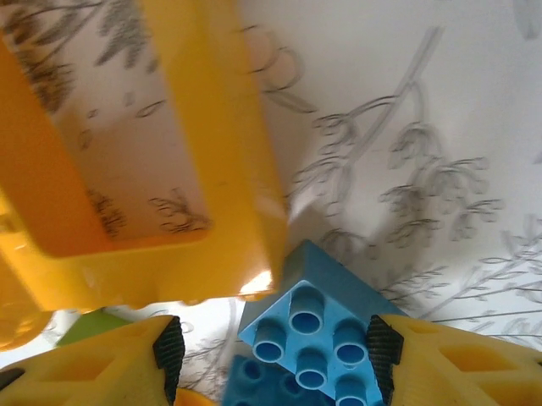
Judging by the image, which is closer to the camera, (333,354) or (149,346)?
(149,346)

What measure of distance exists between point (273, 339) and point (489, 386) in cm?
5.2

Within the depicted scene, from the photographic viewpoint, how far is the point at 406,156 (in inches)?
3.43

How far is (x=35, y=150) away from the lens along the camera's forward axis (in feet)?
0.28

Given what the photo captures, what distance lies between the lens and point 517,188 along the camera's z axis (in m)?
0.09

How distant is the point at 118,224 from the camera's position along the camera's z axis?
0.11 meters

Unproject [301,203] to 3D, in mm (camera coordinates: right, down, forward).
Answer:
(8, 0, 97)

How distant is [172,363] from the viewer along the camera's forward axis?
3.32 inches

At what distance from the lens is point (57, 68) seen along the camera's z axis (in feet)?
0.29

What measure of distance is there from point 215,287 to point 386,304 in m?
0.06

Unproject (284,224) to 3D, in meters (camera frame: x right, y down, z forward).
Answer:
(0.003, 0.006, 0.094)

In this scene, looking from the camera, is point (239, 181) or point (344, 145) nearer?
point (239, 181)

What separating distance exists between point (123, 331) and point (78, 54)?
72mm

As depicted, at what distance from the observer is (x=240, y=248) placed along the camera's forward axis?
0.226ft

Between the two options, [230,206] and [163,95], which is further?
[163,95]

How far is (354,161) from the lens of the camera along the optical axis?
0.293 ft

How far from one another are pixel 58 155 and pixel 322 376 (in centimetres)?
10.2
